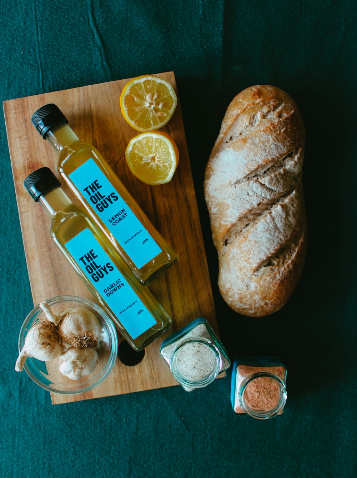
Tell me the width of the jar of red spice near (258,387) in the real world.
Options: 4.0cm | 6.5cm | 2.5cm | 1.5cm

6.5cm

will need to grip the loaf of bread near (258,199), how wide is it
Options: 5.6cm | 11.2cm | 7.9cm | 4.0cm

11.2cm

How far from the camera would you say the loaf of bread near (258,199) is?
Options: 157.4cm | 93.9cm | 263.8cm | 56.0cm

56.0cm

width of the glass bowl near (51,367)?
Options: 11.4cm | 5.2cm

11.4cm

